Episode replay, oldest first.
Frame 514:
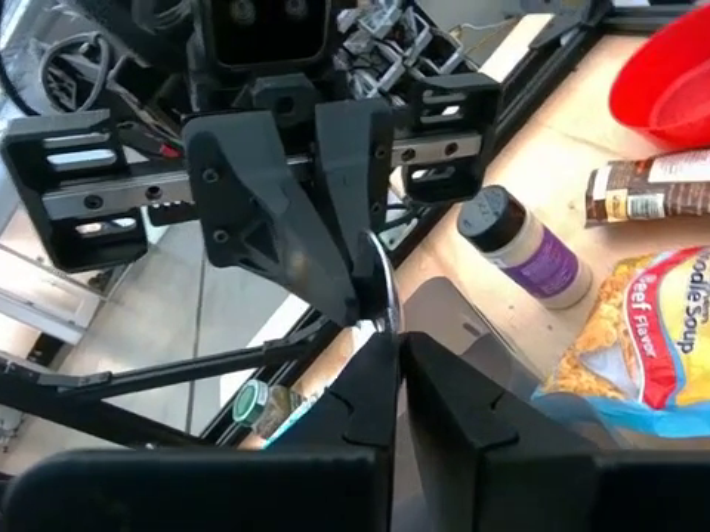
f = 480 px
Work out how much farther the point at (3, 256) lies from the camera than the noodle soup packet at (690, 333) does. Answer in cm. ~398.5 cm.
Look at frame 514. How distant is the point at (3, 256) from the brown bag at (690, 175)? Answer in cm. ~517.3 cm.
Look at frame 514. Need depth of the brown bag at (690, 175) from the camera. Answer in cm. ~32.9 cm.
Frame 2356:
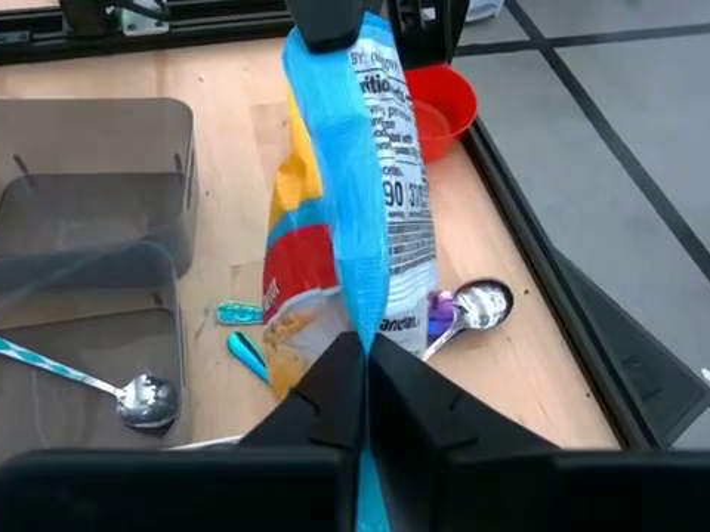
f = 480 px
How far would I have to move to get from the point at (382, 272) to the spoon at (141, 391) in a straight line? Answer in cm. ~27.9 cm.
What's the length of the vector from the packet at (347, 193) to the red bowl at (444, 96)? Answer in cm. ~44.3 cm.
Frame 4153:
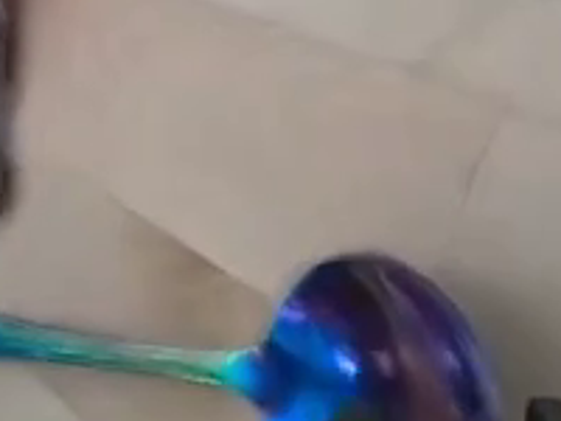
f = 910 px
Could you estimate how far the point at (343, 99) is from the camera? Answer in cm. ~16.2 cm.
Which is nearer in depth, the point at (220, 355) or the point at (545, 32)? The point at (545, 32).
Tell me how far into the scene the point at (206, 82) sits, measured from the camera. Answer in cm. ~18.7 cm.
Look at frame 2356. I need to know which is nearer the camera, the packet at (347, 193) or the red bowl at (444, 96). The packet.
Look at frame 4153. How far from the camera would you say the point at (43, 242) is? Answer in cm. ~21.9 cm.
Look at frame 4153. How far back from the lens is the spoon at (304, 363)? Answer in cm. ~12.7 cm.
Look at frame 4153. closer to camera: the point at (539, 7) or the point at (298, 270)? The point at (539, 7).
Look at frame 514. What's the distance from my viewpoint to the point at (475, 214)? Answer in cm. ~33.7 cm.
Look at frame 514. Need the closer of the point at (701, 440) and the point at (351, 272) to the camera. The point at (351, 272).
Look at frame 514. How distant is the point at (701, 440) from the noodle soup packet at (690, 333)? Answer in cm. ~6.6 cm.
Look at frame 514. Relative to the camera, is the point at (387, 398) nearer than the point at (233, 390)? Yep.
